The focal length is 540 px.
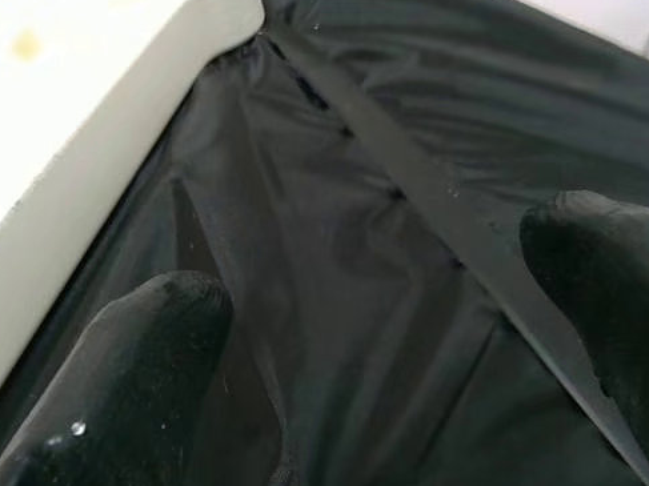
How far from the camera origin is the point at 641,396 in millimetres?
72

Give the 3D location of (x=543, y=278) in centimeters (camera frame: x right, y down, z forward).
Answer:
(4.1, 0.7, 10.1)

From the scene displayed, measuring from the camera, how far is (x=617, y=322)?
76 mm

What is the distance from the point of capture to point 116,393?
2.62 inches

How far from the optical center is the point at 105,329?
0.076 metres

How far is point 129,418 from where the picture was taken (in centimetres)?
6.7

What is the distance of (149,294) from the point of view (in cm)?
8.6

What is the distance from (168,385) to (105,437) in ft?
0.051

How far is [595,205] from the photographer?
88 mm

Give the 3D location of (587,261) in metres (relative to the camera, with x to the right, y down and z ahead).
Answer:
(0.040, 0.003, 0.083)

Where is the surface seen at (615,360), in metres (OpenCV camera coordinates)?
(0.041, 0.017, 0.077)

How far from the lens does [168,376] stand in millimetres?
78

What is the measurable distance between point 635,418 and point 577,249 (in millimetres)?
25

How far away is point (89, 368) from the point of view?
6.8 cm
